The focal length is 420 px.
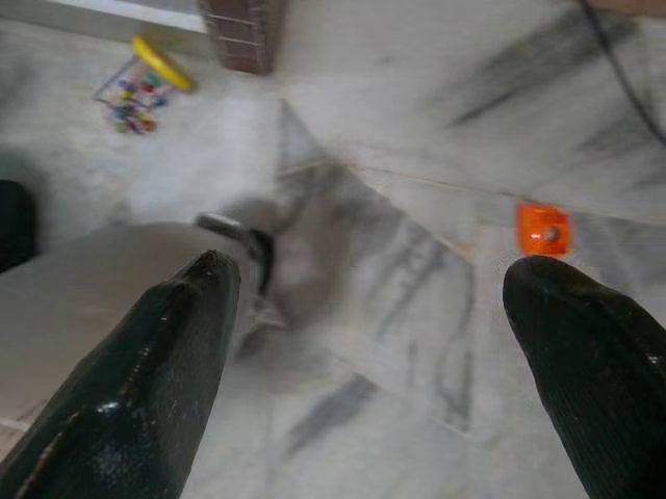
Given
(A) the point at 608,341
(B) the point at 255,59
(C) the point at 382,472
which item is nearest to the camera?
(A) the point at 608,341

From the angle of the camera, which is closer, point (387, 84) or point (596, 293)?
point (596, 293)

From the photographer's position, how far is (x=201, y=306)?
76 millimetres

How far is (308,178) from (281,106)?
0.112 m

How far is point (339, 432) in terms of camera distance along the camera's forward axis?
65.2 centimetres

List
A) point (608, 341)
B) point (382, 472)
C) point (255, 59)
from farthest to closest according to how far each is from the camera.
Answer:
point (382, 472) → point (255, 59) → point (608, 341)

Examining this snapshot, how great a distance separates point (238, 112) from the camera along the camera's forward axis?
0.616 m

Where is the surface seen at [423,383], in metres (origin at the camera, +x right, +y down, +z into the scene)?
(0.142, 0.215, 0.663)

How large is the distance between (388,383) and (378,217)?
0.845ft

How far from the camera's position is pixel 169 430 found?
6.6 cm

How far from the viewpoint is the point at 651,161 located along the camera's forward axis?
0.716 metres

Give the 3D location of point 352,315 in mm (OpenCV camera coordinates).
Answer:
(30, 106, 648)

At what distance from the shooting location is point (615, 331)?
0.065 m

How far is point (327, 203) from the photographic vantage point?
0.640 metres

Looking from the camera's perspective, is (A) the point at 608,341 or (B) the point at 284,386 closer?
(A) the point at 608,341

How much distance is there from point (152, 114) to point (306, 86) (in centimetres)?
22.5

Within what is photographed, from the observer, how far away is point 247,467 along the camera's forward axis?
2.095 ft

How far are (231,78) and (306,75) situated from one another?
4.30 inches

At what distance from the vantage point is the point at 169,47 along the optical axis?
22.65 inches

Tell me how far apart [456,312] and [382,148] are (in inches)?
11.06

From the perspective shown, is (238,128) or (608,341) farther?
(238,128)

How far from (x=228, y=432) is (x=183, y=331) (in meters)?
0.638

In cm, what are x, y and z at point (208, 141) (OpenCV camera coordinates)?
(-18.1, -15.2, 61.4)
